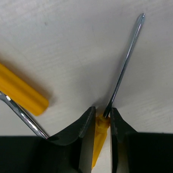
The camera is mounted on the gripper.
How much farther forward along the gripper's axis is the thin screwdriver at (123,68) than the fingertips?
0.017 m
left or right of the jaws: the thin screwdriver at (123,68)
Right
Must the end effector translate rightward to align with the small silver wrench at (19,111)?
No
